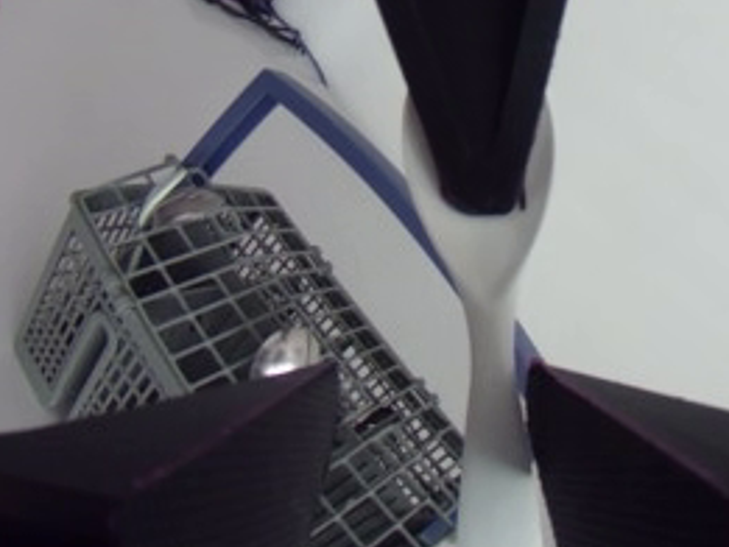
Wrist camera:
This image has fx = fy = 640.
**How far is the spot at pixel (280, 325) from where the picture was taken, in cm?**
29.9

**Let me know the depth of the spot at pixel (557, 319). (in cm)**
75.7

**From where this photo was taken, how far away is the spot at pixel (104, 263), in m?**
0.267

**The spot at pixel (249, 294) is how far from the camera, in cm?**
29.8

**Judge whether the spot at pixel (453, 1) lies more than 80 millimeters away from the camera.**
yes

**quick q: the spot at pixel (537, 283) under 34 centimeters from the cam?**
no

